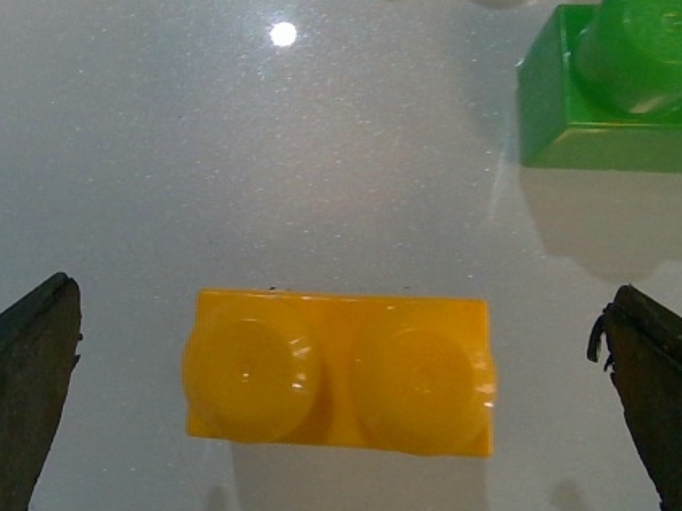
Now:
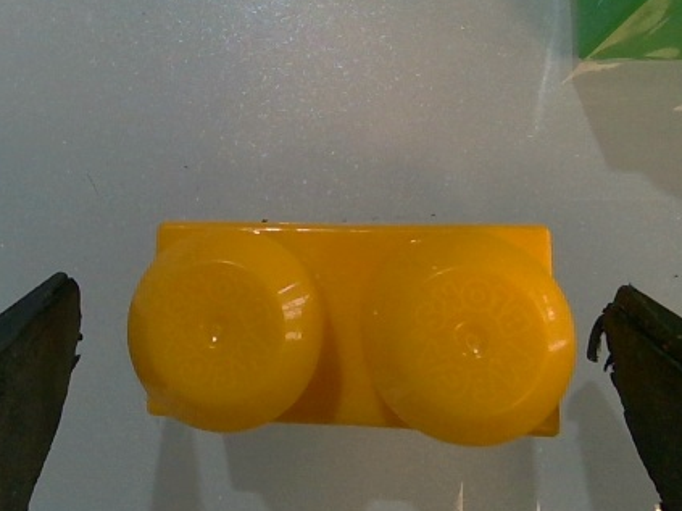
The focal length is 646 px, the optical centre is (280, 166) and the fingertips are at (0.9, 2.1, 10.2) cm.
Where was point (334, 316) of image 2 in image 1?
[328, 362]
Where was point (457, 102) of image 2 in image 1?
[427, 196]
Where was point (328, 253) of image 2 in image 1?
[325, 316]
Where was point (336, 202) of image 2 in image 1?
[330, 274]
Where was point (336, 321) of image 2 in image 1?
[330, 366]
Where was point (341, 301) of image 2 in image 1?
[334, 351]
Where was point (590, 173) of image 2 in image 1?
[532, 256]
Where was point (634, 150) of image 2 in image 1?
[566, 239]
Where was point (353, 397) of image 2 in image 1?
[341, 421]
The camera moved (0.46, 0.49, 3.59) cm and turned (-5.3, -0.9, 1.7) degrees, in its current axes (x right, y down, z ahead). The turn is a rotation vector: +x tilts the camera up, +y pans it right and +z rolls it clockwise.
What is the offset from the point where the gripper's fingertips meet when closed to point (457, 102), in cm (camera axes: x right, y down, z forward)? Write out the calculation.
Same point in image 1: (427, 196)
Lens distortion: small
Corrected for the turn = (427, 196) rotated by (5.3, 0.9, -1.7) degrees = (438, 132)
Parallax in y = 132 - 102 = 30 px
Pixels from centre = 132 - 166 = -34 px
Depth = (focal length * move down - pixels from centre * move ahead) / parallax = (646 * 0.49 - (-34) * 3.59) / 30 = (316.54 - (-122.06)) / 30 = 438.6 / 30 = 14.6 cm
Right of the camera = (x - centre x) * depth / focal length = (457 - 280) * 14.6 / 646 = 4.0 cm
Down from the camera = (y - centre y) * depth / focal length = (102 - 166) * 14.6 / 646 = -1.4 cm
Offset = (right, down, depth) - fingertips = (4.0, -1.4, 14.6) - (0.9, 2.1, 10.2) = (3.1, -3.5, 4.4) cm
Between the fingers? no
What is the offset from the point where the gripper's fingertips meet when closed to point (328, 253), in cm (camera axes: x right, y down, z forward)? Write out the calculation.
Same point in image 1: (325, 316)
Lens distortion: small
Corrected for the turn = (325, 316) rotated by (5.3, 0.9, -1.7) degrees = (338, 253)
Parallax in x = 338 - 328 = 10 px
Pixels from centre = 338 - 280 = 58 px
Depth = (focal length * move right - pixels from centre * move ahead) / parallax = (646 * 0.46 - 58 * 3.59) / 10 = (297.16 - 208.22) / 10 = 88.94 / 10 = 8.9 cm
Right of the camera = (x - centre x) * depth / focal length = (328 - 280) * 8.9 / 646 = 0.7 cm
Down from the camera = (y - centre y) * depth / focal length = (253 - 166) * 8.9 / 646 = 1.2 cm
Offset = (right, down, depth) - fingertips = (0.7, 1.2, 8.9) - (0.9, 2.1, 10.2) = (-0.2, -0.9, -1.3) cm
Between the fingers? maybe
